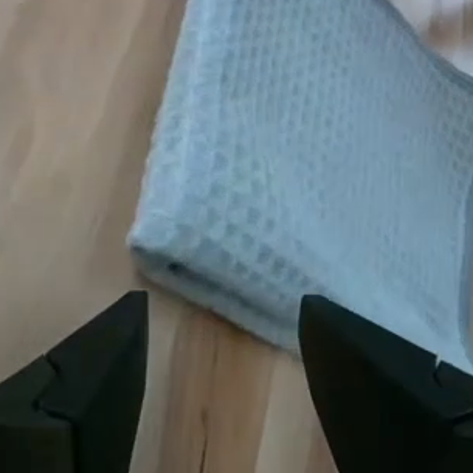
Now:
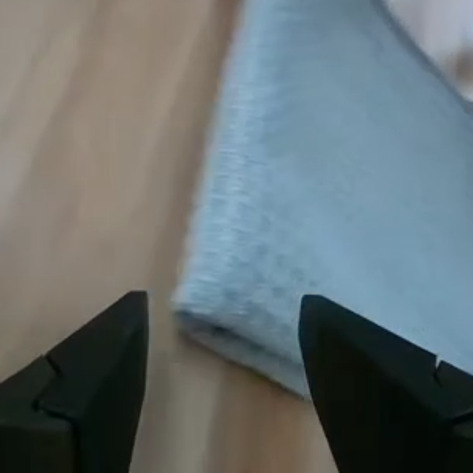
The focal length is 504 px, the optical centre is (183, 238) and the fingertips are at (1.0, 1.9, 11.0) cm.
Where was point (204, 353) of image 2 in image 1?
[162, 293]
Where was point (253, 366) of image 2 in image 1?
[211, 307]
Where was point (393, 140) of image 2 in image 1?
[358, 93]
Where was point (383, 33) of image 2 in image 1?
out of view
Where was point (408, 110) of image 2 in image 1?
[375, 65]
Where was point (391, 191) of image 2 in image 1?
[356, 143]
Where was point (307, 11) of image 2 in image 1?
out of view
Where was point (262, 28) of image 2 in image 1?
out of view
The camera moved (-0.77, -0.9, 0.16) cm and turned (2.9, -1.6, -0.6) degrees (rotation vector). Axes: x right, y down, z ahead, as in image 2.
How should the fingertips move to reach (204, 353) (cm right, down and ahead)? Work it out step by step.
Match in image 1: (162, 293)
Lens distortion: small
With the camera's turn undone = (162, 293) rotated by (-2.9, 1.6, 0.6) degrees = (175, 319)
Disparity in y = 319 - 353 = -34 px
Pixels from centre = 319 - 238 = 81 px
Depth = (focal length * move down - pixels from centre * move ahead) / disparity = (504 * (-0.9) - 81 * 0.16) / (-34) = (-453.6 - 12.96) / (-34) = -466.56 / (-34) = 13.7 cm
Right of the camera = (x - centre x) * depth / focal length = (204 - 183) * 13.7 / 504 = 0.6 cm
Down from the camera = (y - centre y) * depth / focal length = (353 - 238) * 13.7 / 504 = 3.1 cm
Offset = (right, down, depth) - fingertips = (0.6, 3.1, 13.7) - (1.0, 1.9, 11.0) = (-0.4, 1.2, 2.7) cm
Between the fingers? no
